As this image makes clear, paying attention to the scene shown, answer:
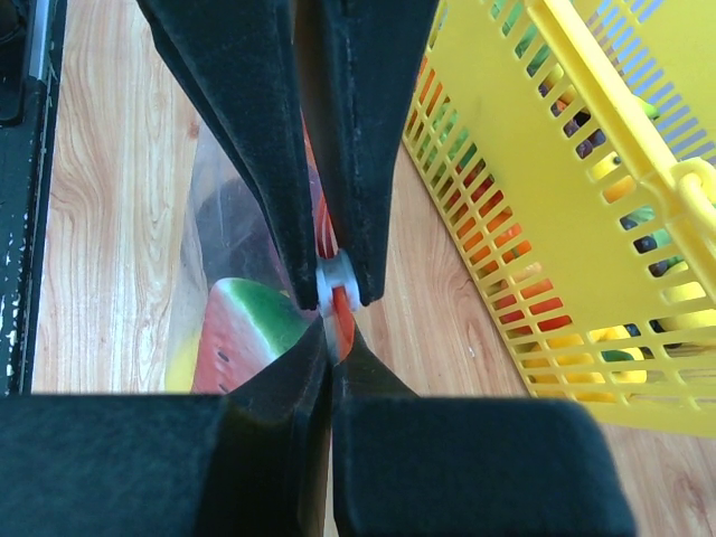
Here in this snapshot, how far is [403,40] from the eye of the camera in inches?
2.55

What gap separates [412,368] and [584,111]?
0.787 ft

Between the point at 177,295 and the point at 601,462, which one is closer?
the point at 601,462

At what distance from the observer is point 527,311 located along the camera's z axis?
356 millimetres

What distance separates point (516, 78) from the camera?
28.6 cm

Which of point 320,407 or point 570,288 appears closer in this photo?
point 320,407

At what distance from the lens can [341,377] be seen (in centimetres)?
8.9

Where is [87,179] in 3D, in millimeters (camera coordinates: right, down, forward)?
(-227, -73, 367)

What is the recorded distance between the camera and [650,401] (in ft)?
0.901

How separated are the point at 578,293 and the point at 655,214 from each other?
0.083m

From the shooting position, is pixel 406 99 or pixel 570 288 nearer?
pixel 406 99

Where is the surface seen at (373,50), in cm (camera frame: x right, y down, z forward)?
(0.3, -3.2, 6.4)

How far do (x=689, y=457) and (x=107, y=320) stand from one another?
553 millimetres

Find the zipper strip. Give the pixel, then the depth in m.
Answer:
[341,319], 0.112 m

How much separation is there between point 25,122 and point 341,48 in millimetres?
426

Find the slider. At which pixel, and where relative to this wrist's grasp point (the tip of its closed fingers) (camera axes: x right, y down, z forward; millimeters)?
(332, 280), offset (1, -16, -49)

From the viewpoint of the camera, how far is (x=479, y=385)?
1.299ft

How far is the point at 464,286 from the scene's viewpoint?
42.9cm

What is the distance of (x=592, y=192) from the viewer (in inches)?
10.24
